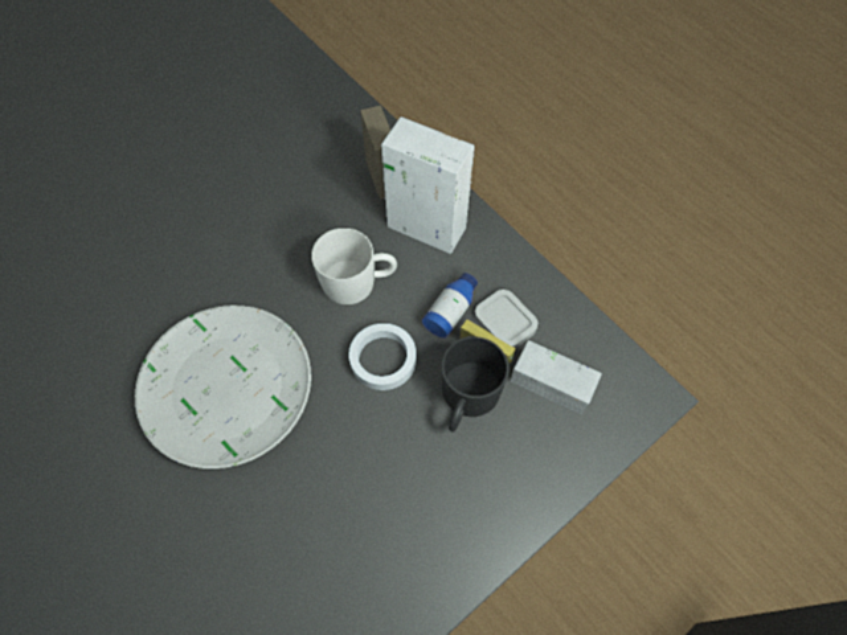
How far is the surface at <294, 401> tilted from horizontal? About 22°.
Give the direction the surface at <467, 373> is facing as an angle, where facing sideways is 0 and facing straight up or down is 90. About 90°.
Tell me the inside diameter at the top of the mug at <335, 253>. About 9.0 centimeters.
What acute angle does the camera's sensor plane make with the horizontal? About 27°.
